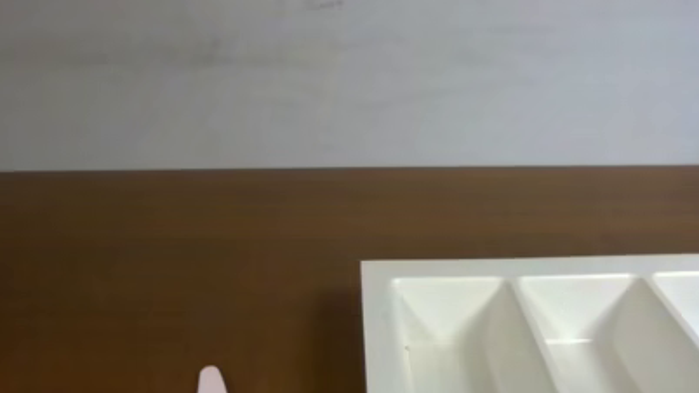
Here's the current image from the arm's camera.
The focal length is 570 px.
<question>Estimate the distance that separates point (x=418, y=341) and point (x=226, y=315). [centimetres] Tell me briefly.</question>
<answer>About 13.5 cm.</answer>
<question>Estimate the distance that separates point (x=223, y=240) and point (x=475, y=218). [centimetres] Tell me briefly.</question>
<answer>About 22.5 cm.</answer>
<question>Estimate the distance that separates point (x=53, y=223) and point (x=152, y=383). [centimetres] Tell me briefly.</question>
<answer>About 26.0 cm.</answer>
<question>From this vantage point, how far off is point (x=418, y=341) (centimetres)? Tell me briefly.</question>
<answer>Estimated at 35.9 cm.</answer>
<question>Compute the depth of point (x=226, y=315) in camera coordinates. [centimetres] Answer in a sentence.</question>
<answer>It's 39.1 cm away.</answer>
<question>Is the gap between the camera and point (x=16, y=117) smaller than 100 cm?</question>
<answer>yes</answer>
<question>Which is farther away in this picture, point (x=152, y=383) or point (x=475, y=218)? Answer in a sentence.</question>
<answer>My answer is point (x=475, y=218).</answer>
